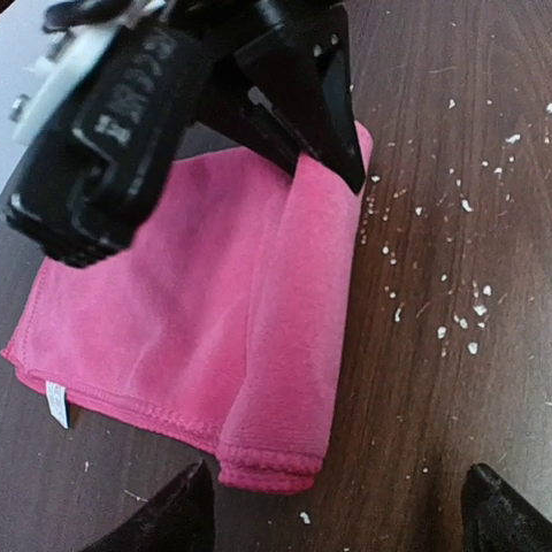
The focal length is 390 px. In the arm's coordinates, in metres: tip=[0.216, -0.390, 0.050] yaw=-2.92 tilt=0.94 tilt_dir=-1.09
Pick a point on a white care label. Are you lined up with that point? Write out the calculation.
White care label: pixel (55, 391)
Going straight down, the gripper lands at: (373, 483)
Offset right in the picture ~ -0.191 m
Offset up in the picture ~ 0.035 m
Picture right, in the arm's axes = (cos(yaw), sin(yaw)) = (cos(-2.92), sin(-2.92)) = (-0.976, -0.220)
Picture up, in the arm's axes = (-sin(yaw), cos(yaw)) = (0.220, -0.976)
Move = offset right * picture right + offset up * picture up = -0.191 * (-0.976, -0.220) + 0.035 * (0.220, -0.976) = (0.194, 0.008) m
Target = tip + move = (0.216, -0.390) + (0.194, 0.008) = (0.410, -0.382) m
Length of the move = sqrt(0.194**2 + 0.008**2) = 0.194 m
Lined up (within 0.02 m)? 0.194 >= 0.02, so no
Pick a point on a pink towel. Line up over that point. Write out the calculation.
Pink towel: pixel (201, 338)
Going straight down, the gripper lands at: (373, 483)
Offset right in the picture ~ -0.072 m
Offset up in the picture ~ 0.059 m
Picture right, in the arm's axes = (cos(yaw), sin(yaw)) = (cos(-2.92), sin(-2.92)) = (-0.976, -0.220)
Picture up, in the arm's axes = (-sin(yaw), cos(yaw)) = (0.220, -0.976)
Move = offset right * picture right + offset up * picture up = -0.072 * (-0.976, -0.220) + 0.059 * (0.220, -0.976) = (0.083, -0.042) m
Target = tip + move = (0.216, -0.390) + (0.083, -0.042) = (0.299, -0.432) m
Length of the move = sqrt(0.083**2 + (-0.042)**2) = 0.093 m
Lined up to begin with (within 0.02 m)? 0.093 >= 0.02, so no
